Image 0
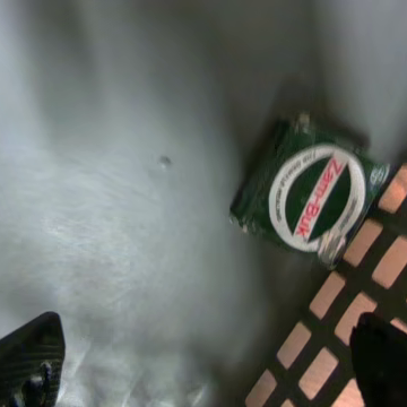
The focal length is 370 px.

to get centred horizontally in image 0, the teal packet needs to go left.
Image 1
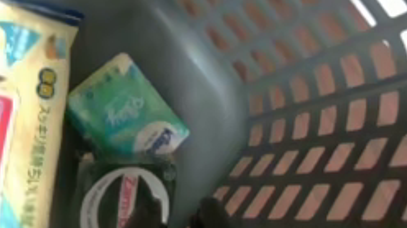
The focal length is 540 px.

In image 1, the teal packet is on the left.
